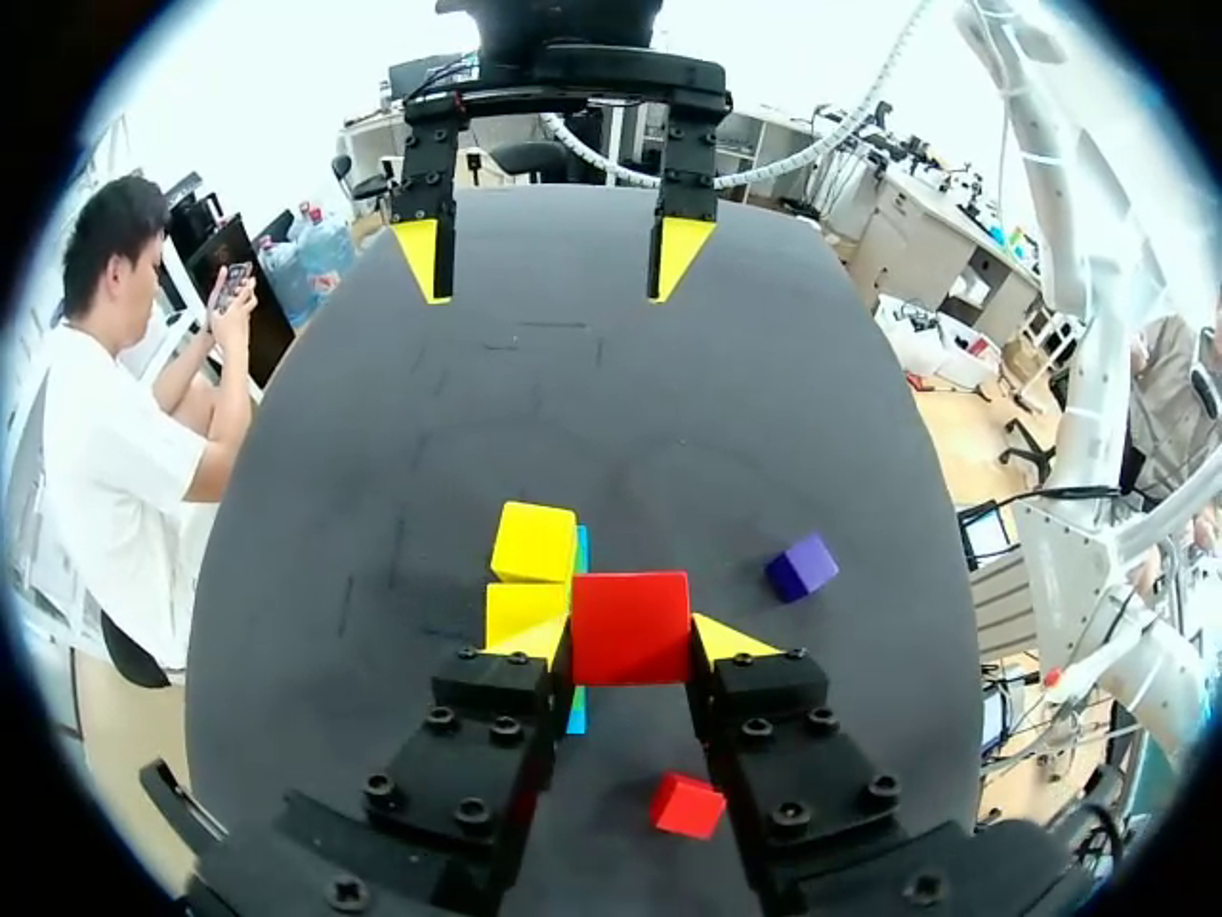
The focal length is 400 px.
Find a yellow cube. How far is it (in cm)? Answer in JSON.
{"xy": [537, 535], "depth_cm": 15.8}
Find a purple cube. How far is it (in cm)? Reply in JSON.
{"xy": [804, 568], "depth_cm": 22.2}
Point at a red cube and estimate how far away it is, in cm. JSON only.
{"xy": [631, 616], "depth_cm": 10.1}
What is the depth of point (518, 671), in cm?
7.0
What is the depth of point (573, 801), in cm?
16.9
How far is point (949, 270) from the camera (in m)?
1.274
